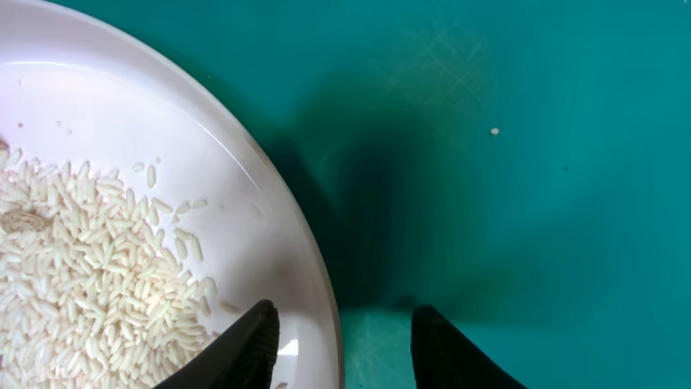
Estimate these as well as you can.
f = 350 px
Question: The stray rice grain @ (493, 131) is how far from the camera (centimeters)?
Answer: 9.7 cm

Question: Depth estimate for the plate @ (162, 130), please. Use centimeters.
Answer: 10.1 cm

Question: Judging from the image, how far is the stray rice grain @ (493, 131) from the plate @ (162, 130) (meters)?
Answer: 0.094 m

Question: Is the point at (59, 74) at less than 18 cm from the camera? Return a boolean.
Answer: true

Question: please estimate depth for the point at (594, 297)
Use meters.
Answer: 0.103 m

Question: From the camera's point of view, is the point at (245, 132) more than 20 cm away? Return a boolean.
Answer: false

